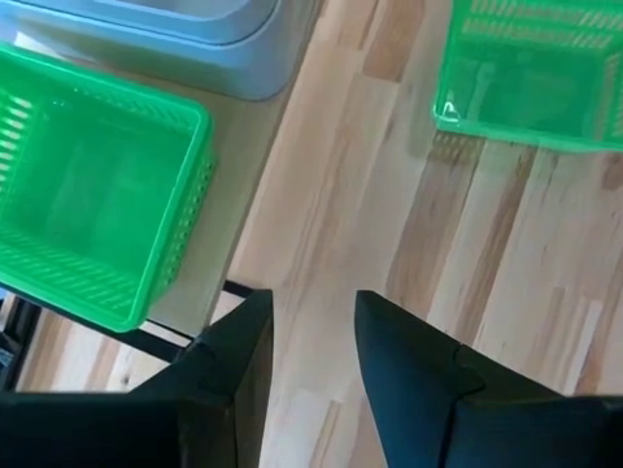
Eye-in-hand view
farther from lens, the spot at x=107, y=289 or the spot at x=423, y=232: the spot at x=423, y=232
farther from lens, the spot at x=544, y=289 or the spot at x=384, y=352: the spot at x=544, y=289
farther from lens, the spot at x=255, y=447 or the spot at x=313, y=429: the spot at x=313, y=429
